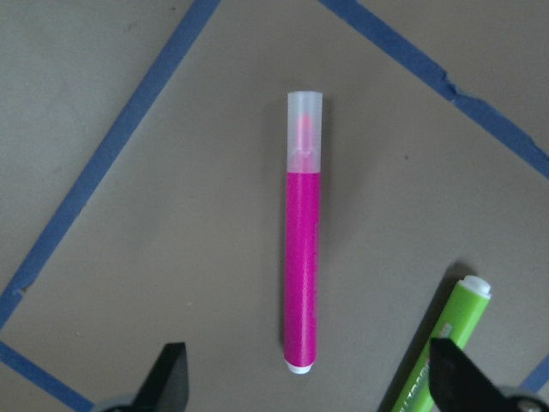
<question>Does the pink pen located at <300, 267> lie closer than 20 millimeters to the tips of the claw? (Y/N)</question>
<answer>N</answer>
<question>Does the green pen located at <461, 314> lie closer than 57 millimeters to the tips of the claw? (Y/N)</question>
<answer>N</answer>
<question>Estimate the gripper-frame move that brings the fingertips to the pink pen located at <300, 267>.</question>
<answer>left 1 millimeter, up 26 millimeters and forward 28 millimeters</answer>
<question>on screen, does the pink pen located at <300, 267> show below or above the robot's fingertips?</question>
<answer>above</answer>
